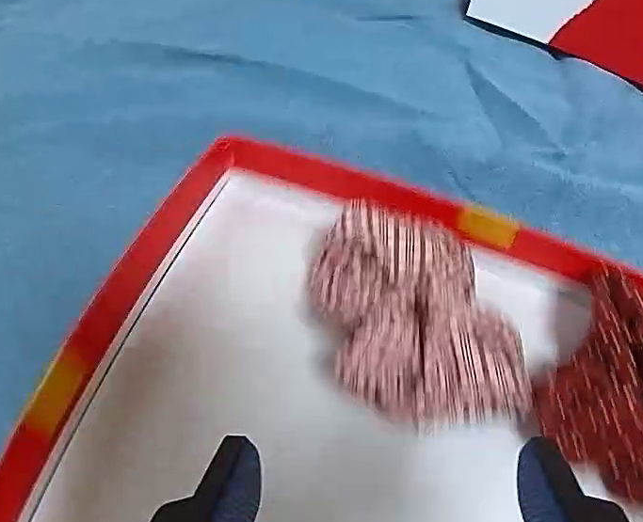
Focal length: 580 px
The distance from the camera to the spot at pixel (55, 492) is 187 mm.
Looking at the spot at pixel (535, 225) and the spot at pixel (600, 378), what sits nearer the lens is the spot at pixel (600, 378).
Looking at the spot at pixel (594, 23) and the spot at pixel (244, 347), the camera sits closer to the spot at pixel (244, 347).
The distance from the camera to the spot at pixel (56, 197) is 275 mm.
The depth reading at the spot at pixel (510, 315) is 237 mm.
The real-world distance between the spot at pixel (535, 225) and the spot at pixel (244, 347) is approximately 151 mm.
